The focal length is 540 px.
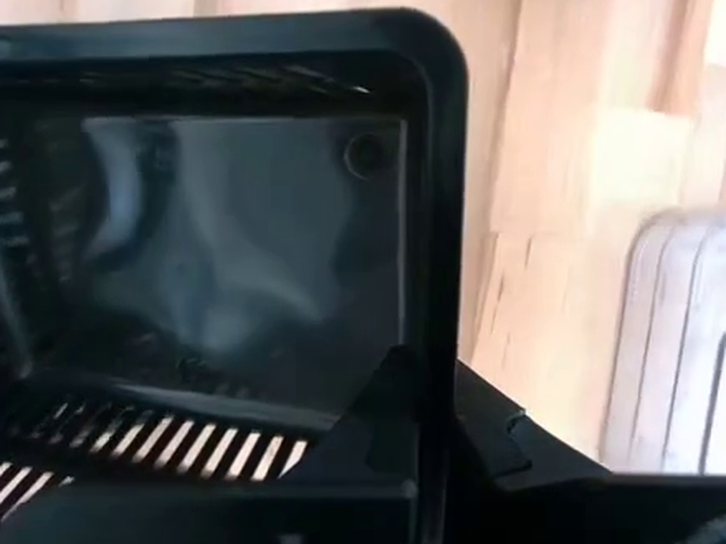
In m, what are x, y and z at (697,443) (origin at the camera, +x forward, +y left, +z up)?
(0.265, -0.168, -0.087)

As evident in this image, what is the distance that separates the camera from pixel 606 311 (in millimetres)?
249

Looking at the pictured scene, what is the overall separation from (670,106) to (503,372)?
0.145m

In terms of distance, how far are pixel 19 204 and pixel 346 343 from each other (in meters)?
0.139

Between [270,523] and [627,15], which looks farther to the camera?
[627,15]

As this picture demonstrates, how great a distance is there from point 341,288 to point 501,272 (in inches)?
3.26

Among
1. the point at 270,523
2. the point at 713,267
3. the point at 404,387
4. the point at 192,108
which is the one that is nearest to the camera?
the point at 270,523

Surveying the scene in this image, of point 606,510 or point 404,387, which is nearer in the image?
point 606,510

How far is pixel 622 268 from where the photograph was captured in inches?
9.76

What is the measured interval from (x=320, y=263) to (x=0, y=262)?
0.128 m

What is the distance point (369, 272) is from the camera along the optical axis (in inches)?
7.62

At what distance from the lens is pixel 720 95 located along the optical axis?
24.4cm

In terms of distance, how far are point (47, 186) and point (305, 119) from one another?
107 millimetres

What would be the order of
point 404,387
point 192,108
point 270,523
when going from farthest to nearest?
point 192,108
point 404,387
point 270,523

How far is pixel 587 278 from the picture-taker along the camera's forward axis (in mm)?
246

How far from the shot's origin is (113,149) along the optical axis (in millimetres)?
201

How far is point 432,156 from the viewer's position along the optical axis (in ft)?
0.263

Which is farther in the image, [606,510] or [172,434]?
[172,434]

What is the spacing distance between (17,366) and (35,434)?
0.038 m

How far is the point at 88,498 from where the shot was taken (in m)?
0.034

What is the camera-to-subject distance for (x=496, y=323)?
9.60 inches

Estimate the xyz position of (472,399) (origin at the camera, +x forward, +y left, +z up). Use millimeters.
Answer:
(79, -16, -19)

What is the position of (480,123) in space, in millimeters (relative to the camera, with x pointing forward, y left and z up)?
(233, -51, 65)
